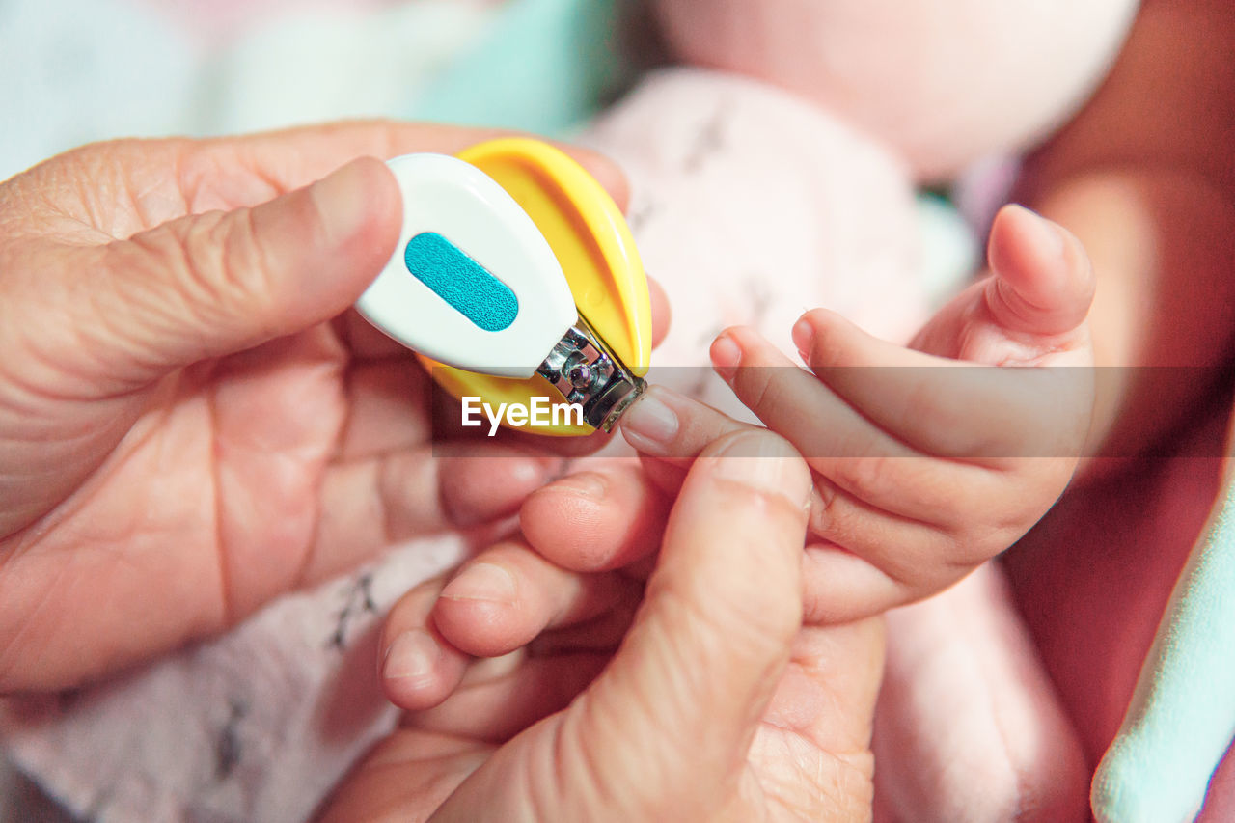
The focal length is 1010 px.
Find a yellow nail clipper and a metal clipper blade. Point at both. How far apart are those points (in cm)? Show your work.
Yellow nail clipper: pixel (516, 281), depth ~ 17.1 cm
Metal clipper blade: pixel (590, 375), depth ~ 17.6 cm
Gap in the image plane ~ 2.0 cm
Depth gap = 17.6 - 17.1 = 0.5 cm
Straight-line distance = sqrt(gap in the image plane**2 + depth gap**2) = sqrt(2.0**2 + 0.5**2) = 2.1 cm
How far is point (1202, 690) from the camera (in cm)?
17.1
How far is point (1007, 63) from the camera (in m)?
0.235
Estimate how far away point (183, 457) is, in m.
0.198
